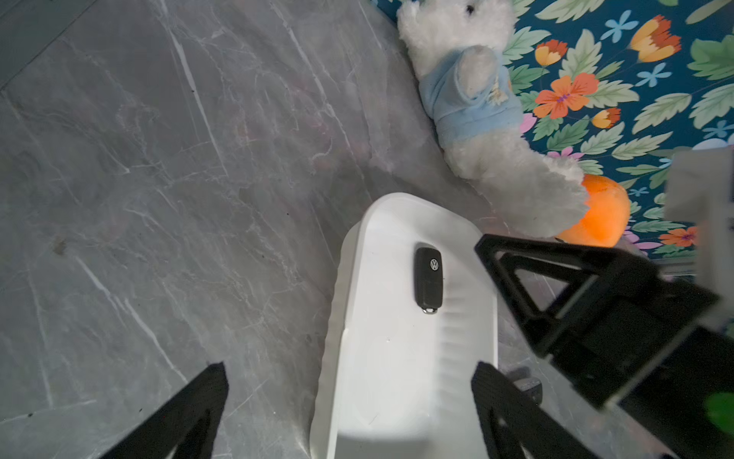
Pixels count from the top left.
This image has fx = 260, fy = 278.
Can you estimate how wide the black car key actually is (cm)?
3.4 cm
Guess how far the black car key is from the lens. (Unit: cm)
28.5 cm
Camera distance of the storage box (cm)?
26.2 cm
